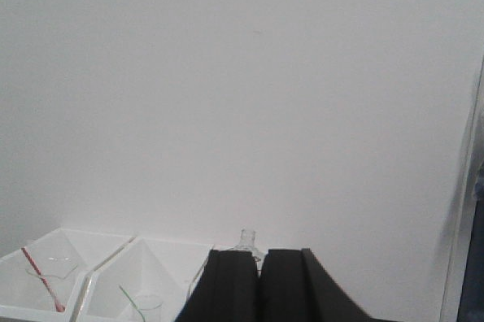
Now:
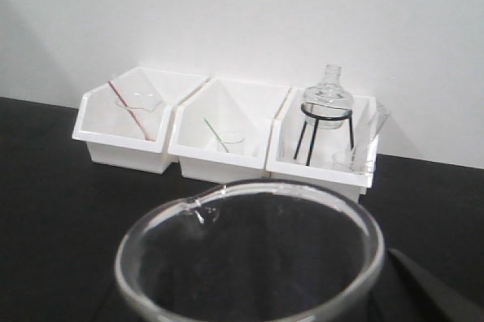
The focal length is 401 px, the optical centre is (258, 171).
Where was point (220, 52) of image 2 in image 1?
[144, 213]
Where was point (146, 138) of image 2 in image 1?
[56, 308]
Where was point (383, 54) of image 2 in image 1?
[296, 215]
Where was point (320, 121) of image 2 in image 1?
hidden
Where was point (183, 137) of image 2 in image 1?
[94, 306]
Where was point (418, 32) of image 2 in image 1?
[324, 197]
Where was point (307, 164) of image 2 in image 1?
out of view
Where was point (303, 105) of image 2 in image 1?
hidden
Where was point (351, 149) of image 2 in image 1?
hidden
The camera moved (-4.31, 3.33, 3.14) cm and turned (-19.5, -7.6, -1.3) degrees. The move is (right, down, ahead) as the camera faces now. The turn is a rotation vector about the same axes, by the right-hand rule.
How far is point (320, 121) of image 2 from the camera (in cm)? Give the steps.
In image 1: hidden, so can't triangulate
Depth ~ 60.7 cm
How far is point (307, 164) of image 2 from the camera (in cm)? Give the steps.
In image 1: out of view, so can't triangulate
Depth ~ 62.1 cm
